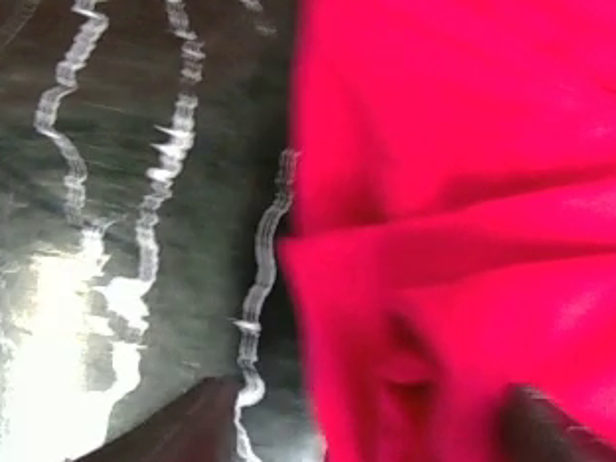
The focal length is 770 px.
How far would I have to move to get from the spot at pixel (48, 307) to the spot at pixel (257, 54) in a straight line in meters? 0.07
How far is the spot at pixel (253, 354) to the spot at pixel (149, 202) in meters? 0.04
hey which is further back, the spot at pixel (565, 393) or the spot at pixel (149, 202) spot at pixel (149, 202)
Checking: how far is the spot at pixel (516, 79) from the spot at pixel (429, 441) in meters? 0.08
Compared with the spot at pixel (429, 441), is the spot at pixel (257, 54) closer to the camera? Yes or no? No
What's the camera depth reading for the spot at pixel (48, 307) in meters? 0.18
